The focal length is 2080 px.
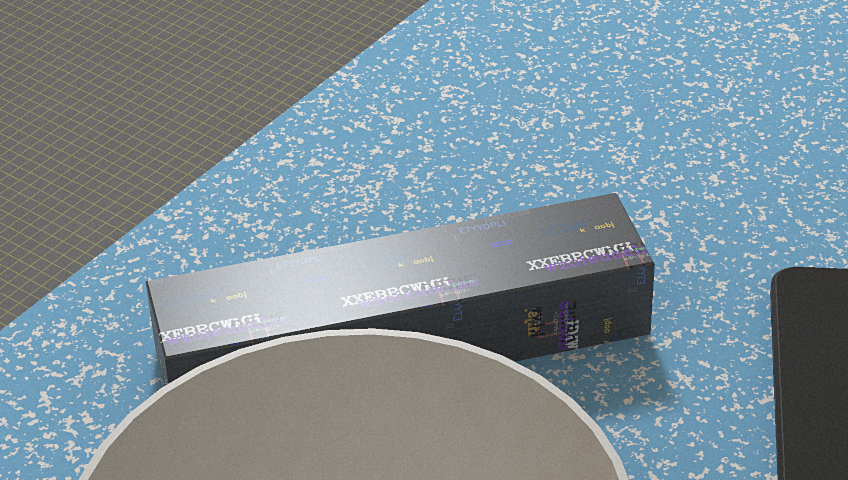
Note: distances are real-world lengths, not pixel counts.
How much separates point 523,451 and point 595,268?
91 mm

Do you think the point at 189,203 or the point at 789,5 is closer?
the point at 189,203

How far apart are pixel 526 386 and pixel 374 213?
0.567 ft

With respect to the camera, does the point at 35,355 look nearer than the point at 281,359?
No

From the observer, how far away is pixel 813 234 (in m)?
0.84

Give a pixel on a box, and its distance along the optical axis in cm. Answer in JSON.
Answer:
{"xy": [427, 288], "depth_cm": 76.6}

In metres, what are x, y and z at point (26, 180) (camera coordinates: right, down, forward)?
(-0.365, -0.055, 1.913)

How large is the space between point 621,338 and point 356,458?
0.12 meters

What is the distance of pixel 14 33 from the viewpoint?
2.10 metres

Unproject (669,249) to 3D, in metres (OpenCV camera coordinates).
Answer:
(0.099, 0.004, 0.837)

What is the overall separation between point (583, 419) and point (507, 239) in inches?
4.61

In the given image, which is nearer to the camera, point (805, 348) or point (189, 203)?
point (805, 348)

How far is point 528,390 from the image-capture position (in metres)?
0.71

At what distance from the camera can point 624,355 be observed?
0.79 meters

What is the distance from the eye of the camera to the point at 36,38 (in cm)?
209.0

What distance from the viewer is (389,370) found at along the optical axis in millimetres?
728

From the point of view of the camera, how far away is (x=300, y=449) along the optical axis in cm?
72.9

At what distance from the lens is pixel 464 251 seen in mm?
782
